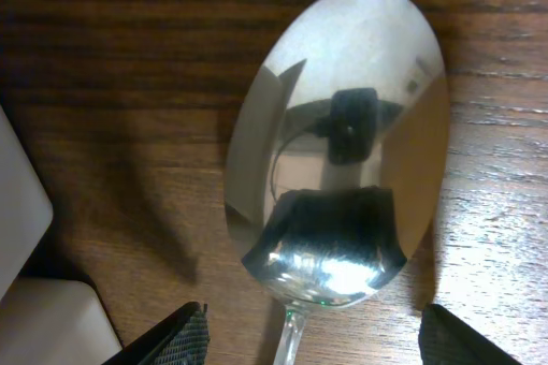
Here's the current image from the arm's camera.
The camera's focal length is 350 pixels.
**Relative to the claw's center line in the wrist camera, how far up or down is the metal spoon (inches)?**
up 2

